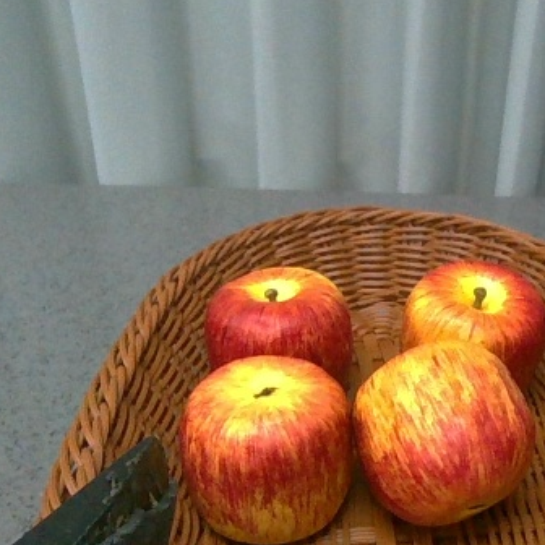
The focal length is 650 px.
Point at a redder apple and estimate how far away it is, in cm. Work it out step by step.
Pixel: (266, 422)
Edges: (259, 358), (273, 543)
Size in the image = sqrt((273 - 259)^2 + (543 - 358)^2) = 186 px
Actual size: about 7.1 cm
Distance = focal length * actual size / size in the image = 650 * 7.1 / 186 = 24.8 cm
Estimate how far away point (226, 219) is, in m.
0.58
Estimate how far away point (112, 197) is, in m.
0.63
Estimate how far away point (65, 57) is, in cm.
62.2
